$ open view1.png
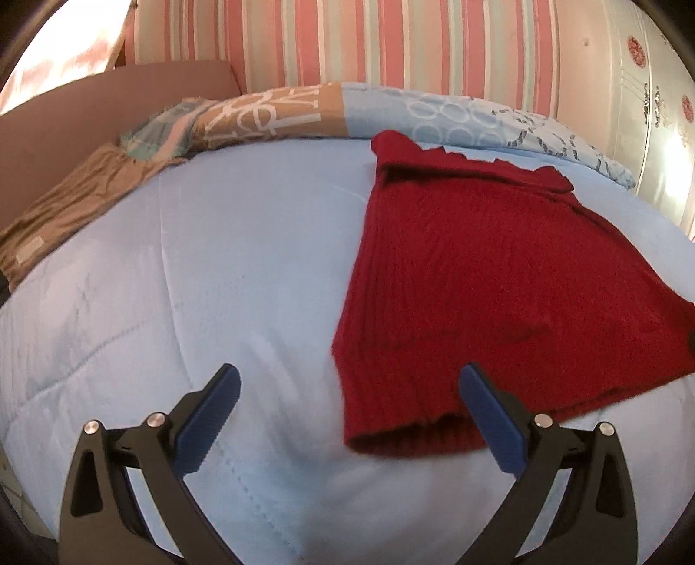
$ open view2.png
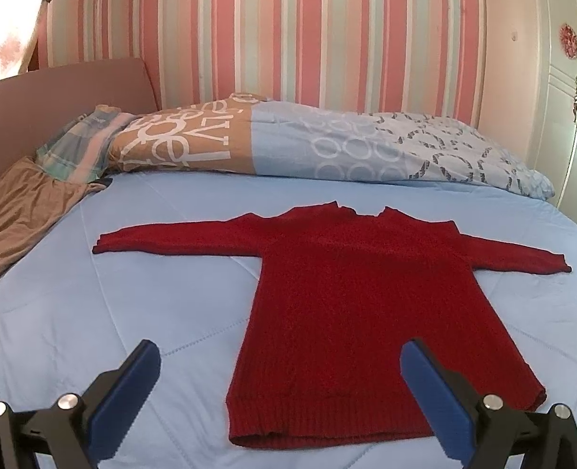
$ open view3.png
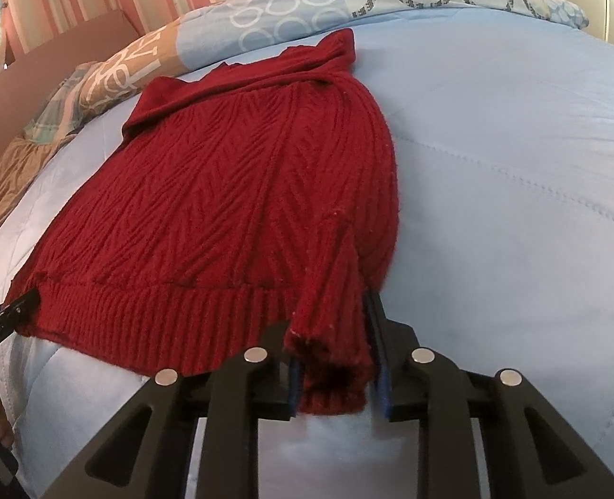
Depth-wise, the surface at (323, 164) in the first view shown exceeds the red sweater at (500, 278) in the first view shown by 12 in.
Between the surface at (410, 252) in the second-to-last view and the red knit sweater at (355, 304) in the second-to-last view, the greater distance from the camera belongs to the surface at (410, 252) in the second-to-last view.
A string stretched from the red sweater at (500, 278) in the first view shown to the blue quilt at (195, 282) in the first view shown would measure 10 in.
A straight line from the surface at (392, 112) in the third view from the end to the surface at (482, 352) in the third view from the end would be 30 in long.
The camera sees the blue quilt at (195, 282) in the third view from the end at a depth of 8 in.
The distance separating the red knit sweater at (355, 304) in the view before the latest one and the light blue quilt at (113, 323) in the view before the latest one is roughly 15 in.
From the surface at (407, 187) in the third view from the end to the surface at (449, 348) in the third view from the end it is 10 in.
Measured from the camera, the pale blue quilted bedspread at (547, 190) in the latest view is 5 in away.
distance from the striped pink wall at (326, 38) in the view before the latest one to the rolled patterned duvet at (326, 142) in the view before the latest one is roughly 42 in
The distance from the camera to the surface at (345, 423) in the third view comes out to 4 in.
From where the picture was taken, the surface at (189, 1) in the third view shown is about 47 in away.
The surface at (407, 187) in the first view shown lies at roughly 13 in from the camera.
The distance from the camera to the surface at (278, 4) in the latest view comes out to 22 in.
